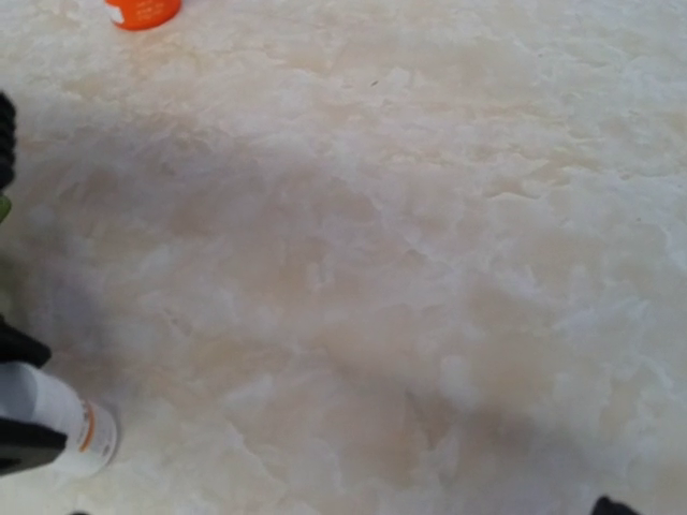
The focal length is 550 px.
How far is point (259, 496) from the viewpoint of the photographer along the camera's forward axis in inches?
8.00

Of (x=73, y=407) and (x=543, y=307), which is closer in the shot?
(x=73, y=407)

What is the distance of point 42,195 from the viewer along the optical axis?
0.280 meters

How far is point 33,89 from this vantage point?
0.326m

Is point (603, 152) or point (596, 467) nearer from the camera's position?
point (596, 467)

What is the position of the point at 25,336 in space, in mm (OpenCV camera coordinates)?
(-109, 27, 175)

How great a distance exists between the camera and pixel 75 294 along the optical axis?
0.818 feet

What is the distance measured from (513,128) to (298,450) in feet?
0.676

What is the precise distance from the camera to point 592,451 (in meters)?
0.207

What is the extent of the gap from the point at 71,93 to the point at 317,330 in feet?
0.744

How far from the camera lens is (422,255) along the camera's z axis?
10.07 inches

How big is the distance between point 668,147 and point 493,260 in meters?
0.141

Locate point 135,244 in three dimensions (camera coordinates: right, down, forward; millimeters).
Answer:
(-101, -7, 263)

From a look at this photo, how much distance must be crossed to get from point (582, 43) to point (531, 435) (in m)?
0.262

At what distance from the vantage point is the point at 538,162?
11.13 inches

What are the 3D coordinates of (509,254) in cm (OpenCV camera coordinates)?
(8.2, -0.1, 25.5)

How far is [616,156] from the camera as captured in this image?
0.285 m

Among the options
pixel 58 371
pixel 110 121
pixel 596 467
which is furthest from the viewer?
pixel 110 121

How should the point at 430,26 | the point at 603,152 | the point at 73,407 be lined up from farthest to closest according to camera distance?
the point at 430,26 > the point at 603,152 > the point at 73,407

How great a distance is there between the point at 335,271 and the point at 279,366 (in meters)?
0.051

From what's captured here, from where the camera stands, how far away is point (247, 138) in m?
0.295

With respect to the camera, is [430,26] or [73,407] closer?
[73,407]

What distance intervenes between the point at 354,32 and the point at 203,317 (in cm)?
21.1
